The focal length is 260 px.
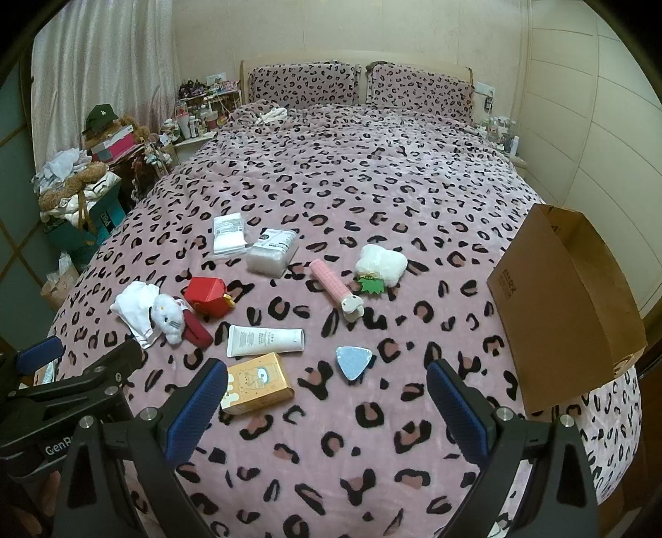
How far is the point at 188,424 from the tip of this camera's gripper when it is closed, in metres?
0.08

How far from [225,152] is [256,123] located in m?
0.43

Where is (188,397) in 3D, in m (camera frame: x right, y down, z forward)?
(-0.051, 0.042, 0.078)

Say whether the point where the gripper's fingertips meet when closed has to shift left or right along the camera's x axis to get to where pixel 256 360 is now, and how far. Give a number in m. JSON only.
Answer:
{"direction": "left", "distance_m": 0.078}

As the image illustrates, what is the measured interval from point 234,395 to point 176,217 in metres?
0.47

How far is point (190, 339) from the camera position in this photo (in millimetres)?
319

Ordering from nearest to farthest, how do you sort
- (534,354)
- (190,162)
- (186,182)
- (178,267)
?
1. (534,354)
2. (178,267)
3. (186,182)
4. (190,162)

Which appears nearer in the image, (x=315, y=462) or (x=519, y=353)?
(x=315, y=462)

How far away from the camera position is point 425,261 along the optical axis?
39.5 centimetres

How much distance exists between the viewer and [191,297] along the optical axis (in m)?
0.32

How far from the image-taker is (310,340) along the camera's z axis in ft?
1.06

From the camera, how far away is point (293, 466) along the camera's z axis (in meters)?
0.23

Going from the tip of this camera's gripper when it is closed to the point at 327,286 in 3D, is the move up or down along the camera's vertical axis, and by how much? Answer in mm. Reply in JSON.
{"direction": "up", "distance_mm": 34}

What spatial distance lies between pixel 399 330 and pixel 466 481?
0.734ft

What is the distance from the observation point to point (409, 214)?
484 mm

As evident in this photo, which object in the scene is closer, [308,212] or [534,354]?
[534,354]

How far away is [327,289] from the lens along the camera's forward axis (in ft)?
1.15

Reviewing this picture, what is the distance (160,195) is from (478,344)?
0.84 m

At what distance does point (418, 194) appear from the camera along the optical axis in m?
0.54

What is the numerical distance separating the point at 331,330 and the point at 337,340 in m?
0.02

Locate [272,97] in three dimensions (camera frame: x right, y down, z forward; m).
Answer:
(-0.357, -1.254, 1.329)

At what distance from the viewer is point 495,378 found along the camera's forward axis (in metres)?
0.27

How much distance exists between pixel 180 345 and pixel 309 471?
0.813 ft

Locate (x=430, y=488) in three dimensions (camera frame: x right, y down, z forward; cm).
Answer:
(11.8, 23.2, 19.9)

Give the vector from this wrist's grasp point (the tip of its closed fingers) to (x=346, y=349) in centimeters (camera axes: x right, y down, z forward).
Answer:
(2.3, 4.0, 16.6)

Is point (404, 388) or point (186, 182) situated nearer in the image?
point (404, 388)

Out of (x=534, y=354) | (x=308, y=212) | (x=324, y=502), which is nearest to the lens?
(x=324, y=502)
